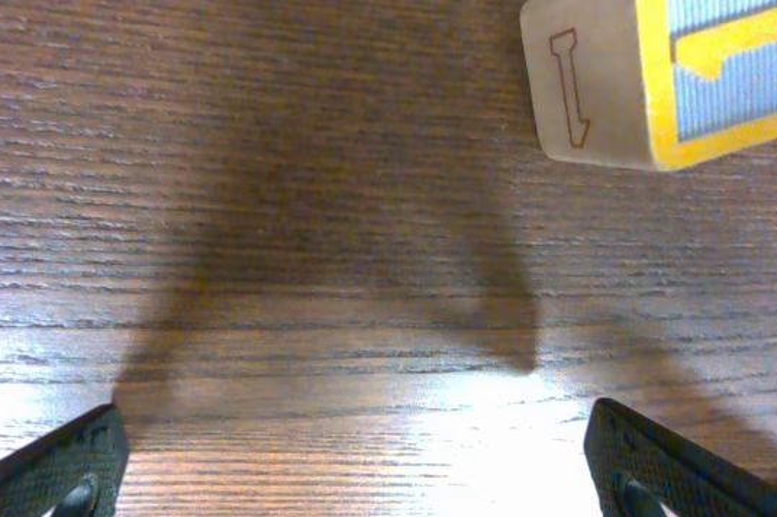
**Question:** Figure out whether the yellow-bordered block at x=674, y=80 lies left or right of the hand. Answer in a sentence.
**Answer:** To line up with the yellow-bordered block at x=674, y=80, the gripper must shift right.

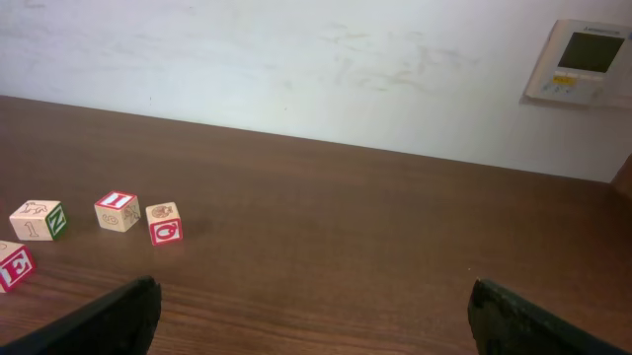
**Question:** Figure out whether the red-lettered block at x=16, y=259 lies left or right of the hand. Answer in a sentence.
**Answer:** To line up with the red-lettered block at x=16, y=259, the gripper must shift left.

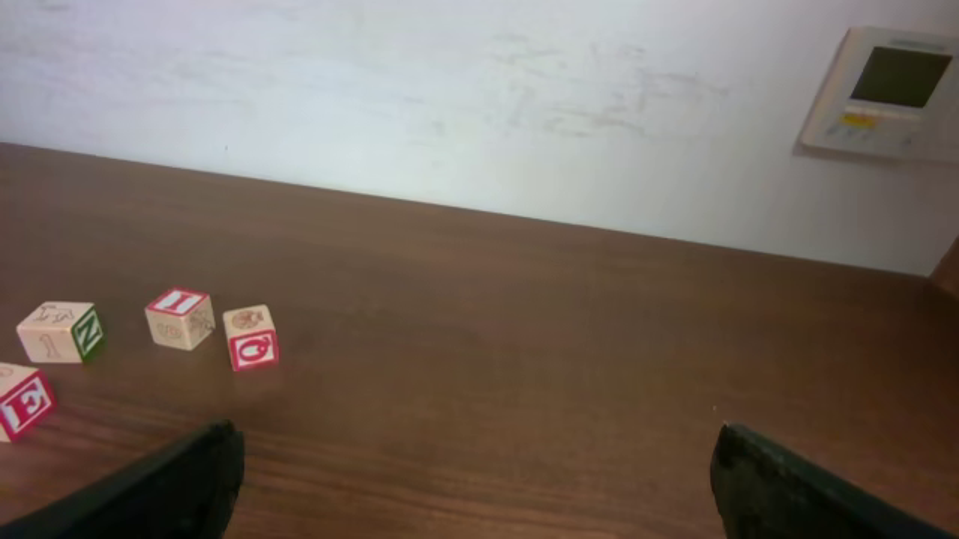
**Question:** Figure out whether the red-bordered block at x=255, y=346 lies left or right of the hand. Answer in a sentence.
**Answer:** To line up with the red-bordered block at x=255, y=346, the gripper must shift left.

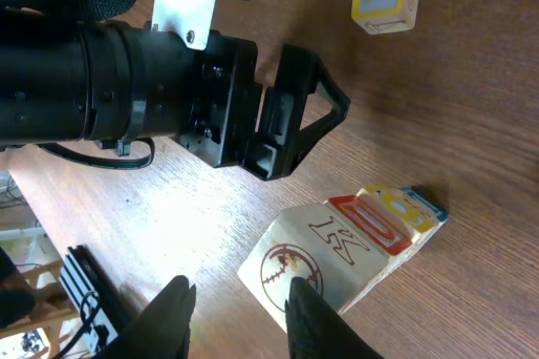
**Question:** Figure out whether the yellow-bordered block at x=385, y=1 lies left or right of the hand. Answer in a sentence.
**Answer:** To line up with the yellow-bordered block at x=385, y=1, the gripper must shift right.

